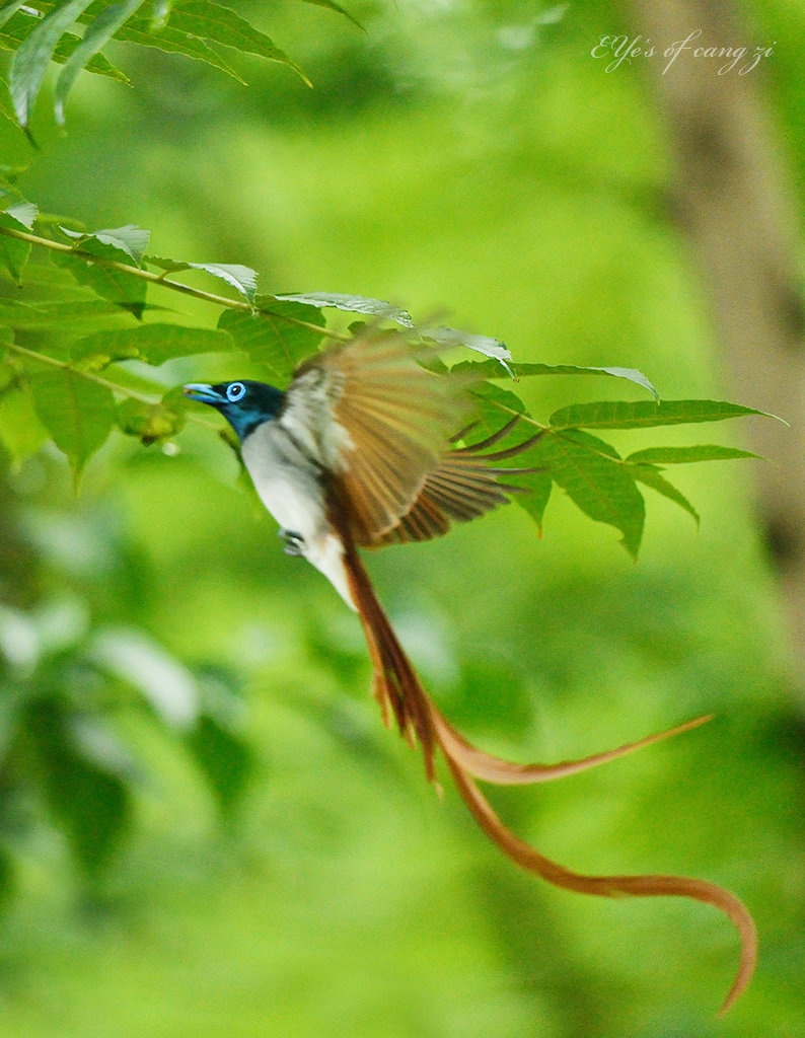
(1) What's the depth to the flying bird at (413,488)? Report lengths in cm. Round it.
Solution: 55 cm.
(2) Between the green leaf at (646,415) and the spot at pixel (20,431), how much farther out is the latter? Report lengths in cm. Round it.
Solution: 18 cm.
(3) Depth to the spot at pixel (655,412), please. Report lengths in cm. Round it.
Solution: 62 cm.
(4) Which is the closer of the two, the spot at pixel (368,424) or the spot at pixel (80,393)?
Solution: The spot at pixel (368,424).
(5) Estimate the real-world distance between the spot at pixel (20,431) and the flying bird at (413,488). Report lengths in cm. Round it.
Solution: 32 cm.
